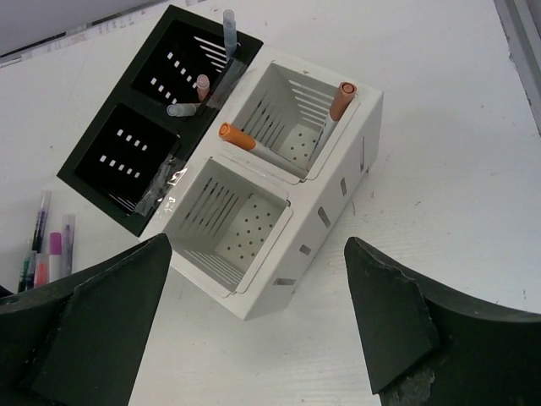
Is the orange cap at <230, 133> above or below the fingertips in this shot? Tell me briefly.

In the shot, the orange cap at <230, 133> is above the fingertips.

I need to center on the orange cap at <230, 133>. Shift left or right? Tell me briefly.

Horizontally, the orange cap at <230, 133> is offset from the gripper to the left.

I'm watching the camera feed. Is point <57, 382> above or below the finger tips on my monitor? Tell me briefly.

Point <57, 382> appears below the finger tips in the picture.

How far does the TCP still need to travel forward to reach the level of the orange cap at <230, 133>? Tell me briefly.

The gripper's remaining advance to be level with the orange cap at <230, 133> is 11.8 cm.

